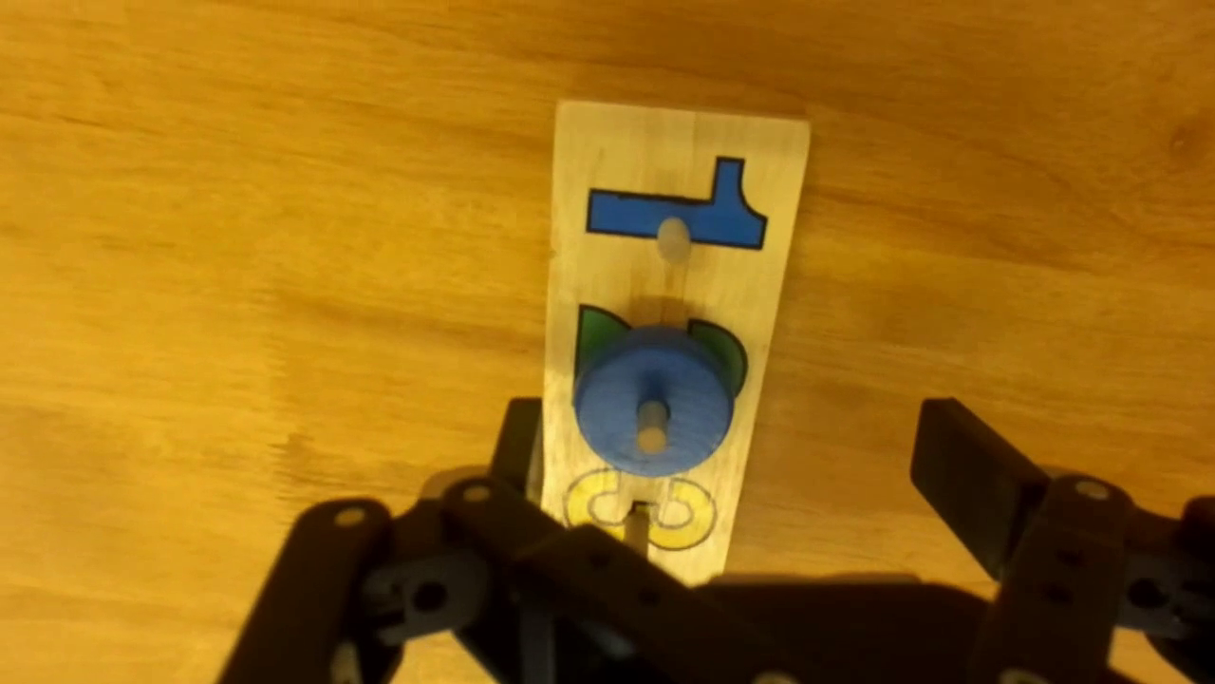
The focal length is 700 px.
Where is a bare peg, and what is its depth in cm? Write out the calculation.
Position in the image: (674, 241)
Endpoints: (669, 218), (679, 264)
Size in pixels = √((679 − 669)² + (264 − 218)²) = 47 px
True size ≈ 1.1 cm
Distance from the camera = focal length × true size / size in pixels = 700 × 1.1 / 47 = 16.4 cm
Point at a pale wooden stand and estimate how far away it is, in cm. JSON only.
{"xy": [607, 271], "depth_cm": 16.1}
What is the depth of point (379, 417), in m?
0.20
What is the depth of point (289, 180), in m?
0.17
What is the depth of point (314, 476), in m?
0.20
